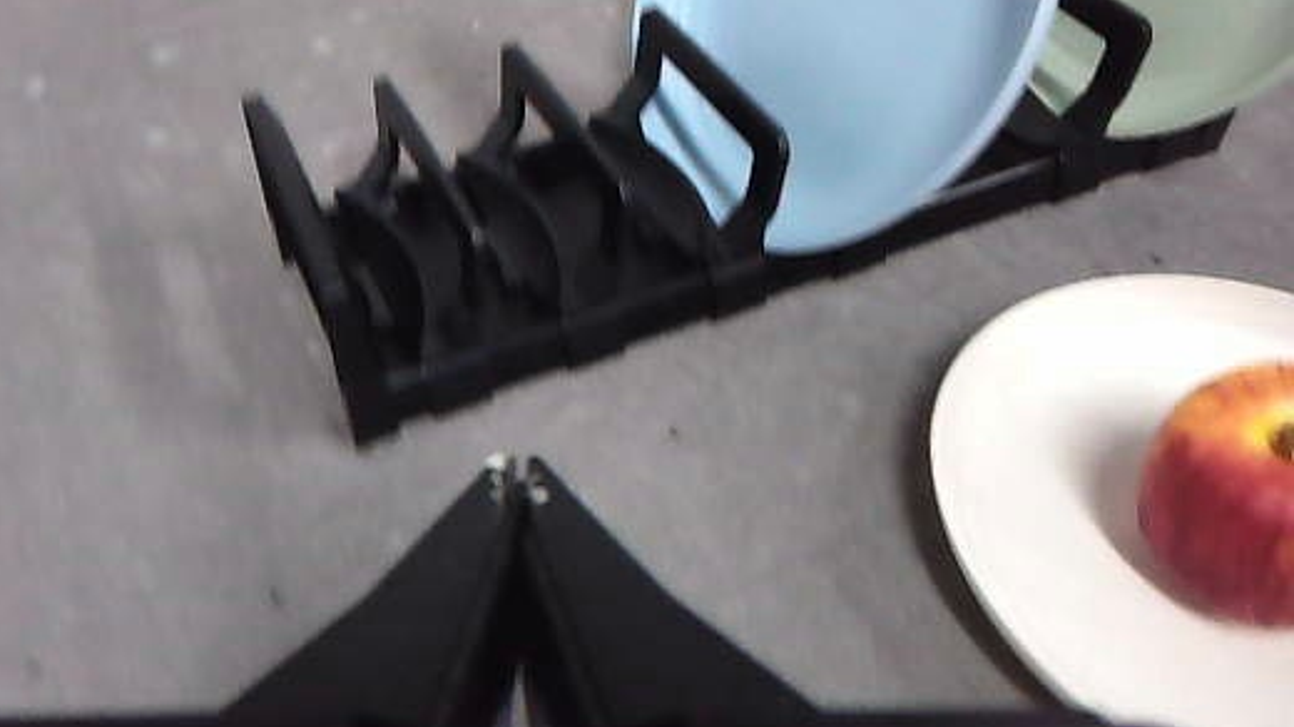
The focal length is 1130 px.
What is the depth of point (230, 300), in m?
0.457
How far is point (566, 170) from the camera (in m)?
0.484
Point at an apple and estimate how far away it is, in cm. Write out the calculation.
Location: (1228, 489)
Edges: (1215, 377), (1215, 611)
Size in pixels = 611 − 377 = 234 px
Real size ≈ 6.6 cm
Depth = focal length × real size / size in pixels = 1130 × 6.6 / 234 = 31.9 cm
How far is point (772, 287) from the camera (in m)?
0.441
